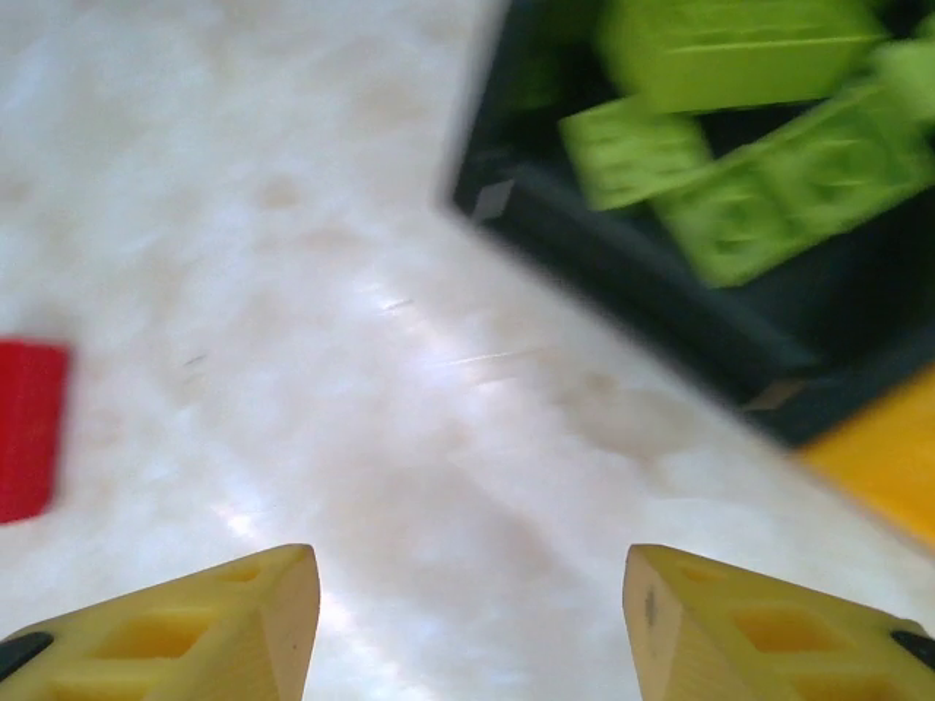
Prompt: Should the hand be moved left or right to match up with the black bin @ (643, 292)?
Response: Right

Prompt: After a 0.04 m push forward along its pointing axis, is the end effector still shy of the black bin @ (643, 292)?
Response: Yes

Prompt: According to the camera on the gripper, do we move up or down to point at the black bin @ (643, 292)?
Response: Up

